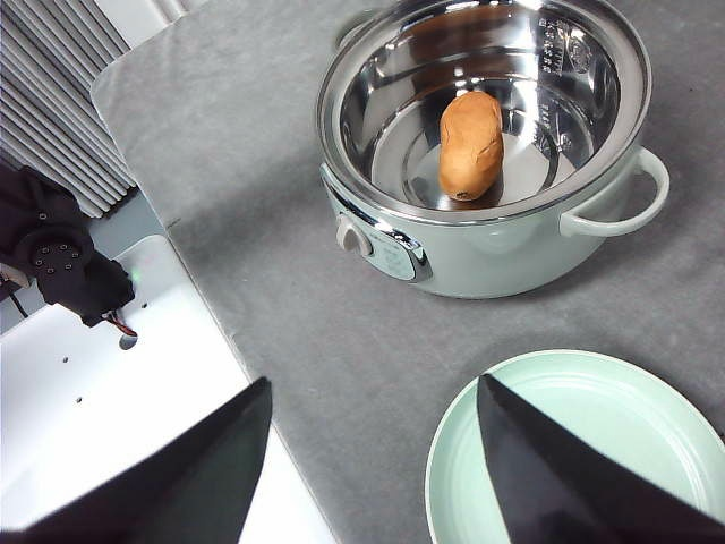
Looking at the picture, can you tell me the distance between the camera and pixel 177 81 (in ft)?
2.235

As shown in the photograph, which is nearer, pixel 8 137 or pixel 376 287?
pixel 376 287

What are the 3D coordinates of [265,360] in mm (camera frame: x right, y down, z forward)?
(-97, 82, 466)

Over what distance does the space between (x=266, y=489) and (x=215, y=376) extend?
4.44 inches

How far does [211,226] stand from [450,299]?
0.899 feet

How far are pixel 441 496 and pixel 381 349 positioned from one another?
12.8 cm

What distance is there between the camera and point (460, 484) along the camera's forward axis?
1.228 feet

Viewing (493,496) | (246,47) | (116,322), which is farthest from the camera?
(246,47)

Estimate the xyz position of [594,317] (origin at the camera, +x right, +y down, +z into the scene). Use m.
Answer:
(0.179, 0.038, 0.414)

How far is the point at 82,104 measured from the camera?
4.603ft

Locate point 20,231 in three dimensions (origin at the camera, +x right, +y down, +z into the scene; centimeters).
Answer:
(-27.4, -3.0, 40.1)

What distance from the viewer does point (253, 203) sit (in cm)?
55.5

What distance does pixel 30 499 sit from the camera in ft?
1.495

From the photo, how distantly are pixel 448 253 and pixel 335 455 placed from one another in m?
0.189

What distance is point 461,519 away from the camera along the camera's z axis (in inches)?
14.31

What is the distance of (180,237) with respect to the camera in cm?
55.7

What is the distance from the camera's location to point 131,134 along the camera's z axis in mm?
653

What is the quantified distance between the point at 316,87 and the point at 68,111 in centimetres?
110.7

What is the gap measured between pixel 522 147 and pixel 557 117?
0.045m

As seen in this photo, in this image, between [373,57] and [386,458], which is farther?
[373,57]

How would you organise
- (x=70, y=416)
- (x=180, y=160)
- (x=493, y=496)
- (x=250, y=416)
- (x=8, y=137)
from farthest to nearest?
(x=8, y=137), (x=180, y=160), (x=70, y=416), (x=493, y=496), (x=250, y=416)

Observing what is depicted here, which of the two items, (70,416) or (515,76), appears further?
(70,416)

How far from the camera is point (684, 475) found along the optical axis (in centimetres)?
34.5
